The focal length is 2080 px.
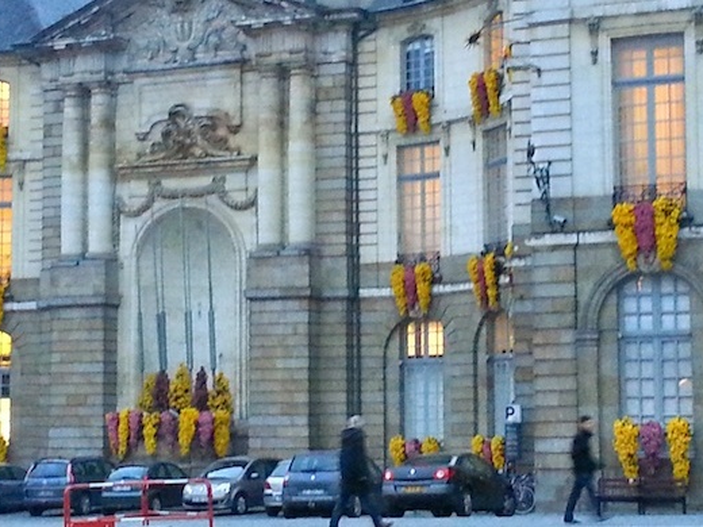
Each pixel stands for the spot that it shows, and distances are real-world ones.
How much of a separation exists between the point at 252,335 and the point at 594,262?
1439cm

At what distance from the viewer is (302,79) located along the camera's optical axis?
51.1 meters

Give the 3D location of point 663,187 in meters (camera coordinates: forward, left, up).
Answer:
(38.48, -5.78, 1.42)

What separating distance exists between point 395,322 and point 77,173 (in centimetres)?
963

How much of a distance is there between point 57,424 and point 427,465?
18.0 metres

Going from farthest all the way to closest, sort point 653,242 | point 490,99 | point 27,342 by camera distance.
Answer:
point 27,342 > point 490,99 > point 653,242

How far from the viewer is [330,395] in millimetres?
50664

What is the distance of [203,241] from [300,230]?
3.80 metres

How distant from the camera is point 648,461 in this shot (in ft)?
124

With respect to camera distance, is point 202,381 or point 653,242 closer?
point 653,242

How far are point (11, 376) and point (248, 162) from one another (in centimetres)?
910

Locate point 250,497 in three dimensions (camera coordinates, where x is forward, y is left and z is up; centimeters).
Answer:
(4387, 212, -495)

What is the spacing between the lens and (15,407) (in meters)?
55.3

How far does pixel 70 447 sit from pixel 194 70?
33.3 feet

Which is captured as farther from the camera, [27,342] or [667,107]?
[27,342]

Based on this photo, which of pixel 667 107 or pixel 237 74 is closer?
pixel 667 107

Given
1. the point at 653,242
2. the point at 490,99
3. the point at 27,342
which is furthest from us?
the point at 27,342

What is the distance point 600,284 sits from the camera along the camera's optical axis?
38457mm

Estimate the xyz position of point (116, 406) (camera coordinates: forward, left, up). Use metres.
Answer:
(53.53, 6.03, -3.67)

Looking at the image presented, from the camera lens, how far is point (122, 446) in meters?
52.4

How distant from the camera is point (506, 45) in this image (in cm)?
4603

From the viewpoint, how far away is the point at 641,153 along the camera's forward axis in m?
38.8

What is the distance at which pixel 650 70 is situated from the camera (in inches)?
1522
